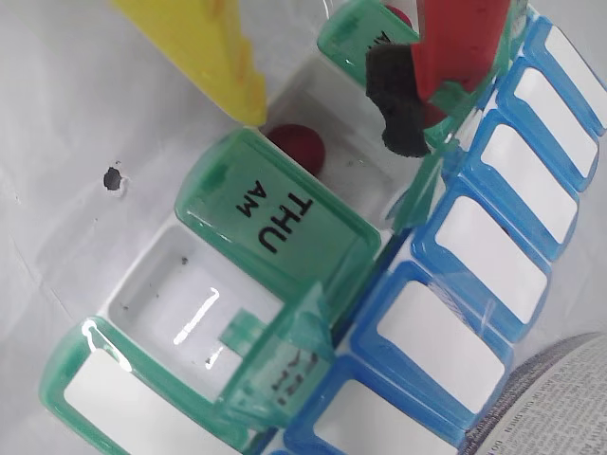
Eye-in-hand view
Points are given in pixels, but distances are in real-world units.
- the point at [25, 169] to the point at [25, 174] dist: 0.4 centimeters
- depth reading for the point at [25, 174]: 16.0 centimeters
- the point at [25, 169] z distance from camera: 16.0 centimeters
